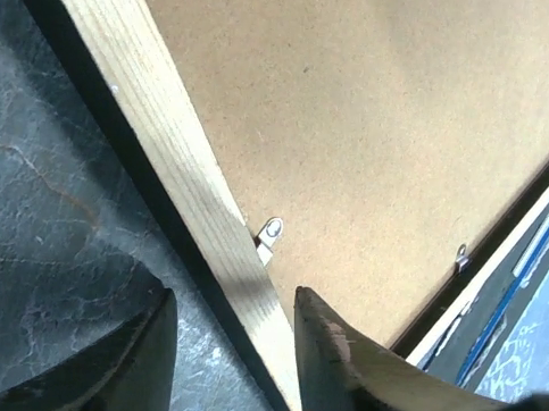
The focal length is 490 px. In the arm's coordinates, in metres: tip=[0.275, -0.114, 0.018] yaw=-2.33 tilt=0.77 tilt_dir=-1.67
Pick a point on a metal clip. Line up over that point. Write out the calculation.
Metal clip: at (269, 233)
Where the gripper would land: (233, 298)
Error right in the picture ≈ 0.018 m
Error up in the picture ≈ 0.016 m
Picture right, in the arm's axes = (cos(yaw), sin(yaw)) = (cos(-2.33), sin(-2.33)) = (-0.688, -0.725)
Picture up, in the arm's axes = (-sin(yaw), cos(yaw)) = (0.725, -0.688)
Move = error right × picture right + error up × picture up = 0.018 × (-0.688, -0.725) + 0.016 × (0.725, -0.688) = (-0.001, -0.024) m
New position = tip + move = (0.275, -0.114) + (-0.001, -0.024) = (0.274, -0.138) m
Length of the move = √((-0.001)² + (-0.024)²) = 0.024 m
Lined up before moving (within 0.02 m)? 0.024 ≥ 0.02, so no
